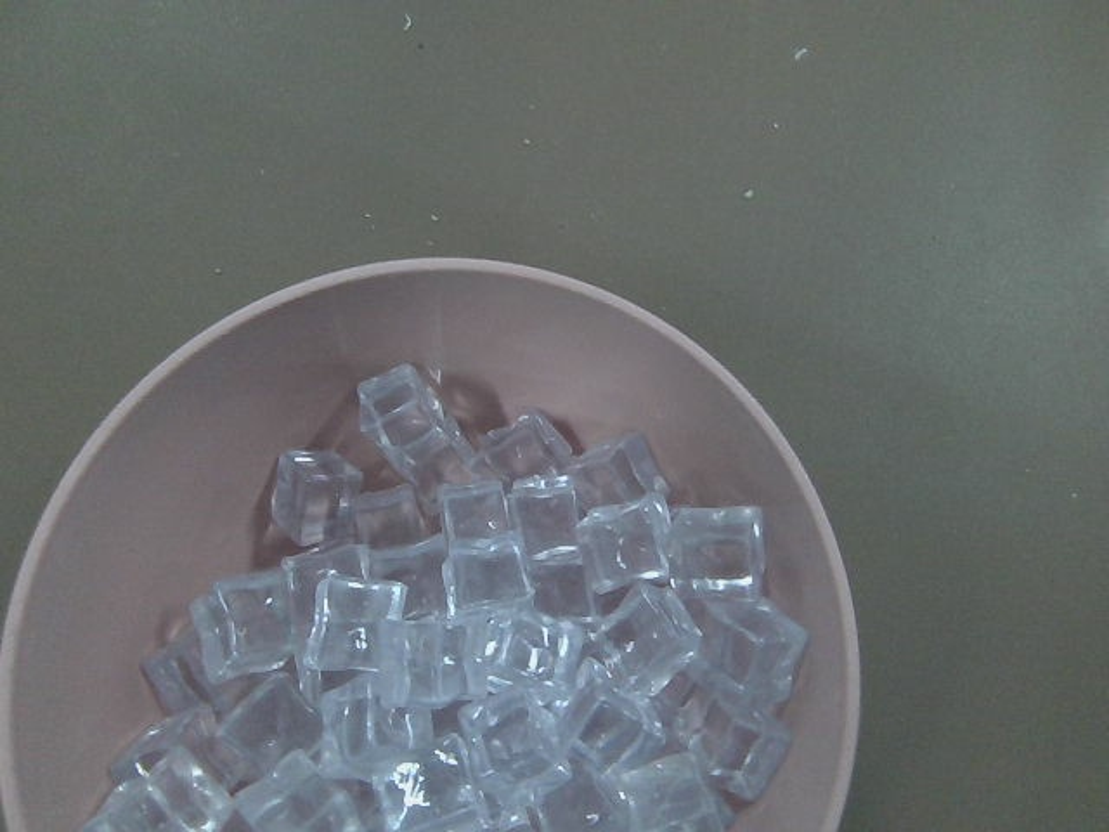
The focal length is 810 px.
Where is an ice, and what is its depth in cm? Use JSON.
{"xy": [317, 484], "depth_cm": 23.8}
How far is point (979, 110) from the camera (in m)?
0.349
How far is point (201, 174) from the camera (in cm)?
30.1
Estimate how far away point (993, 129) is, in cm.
34.8
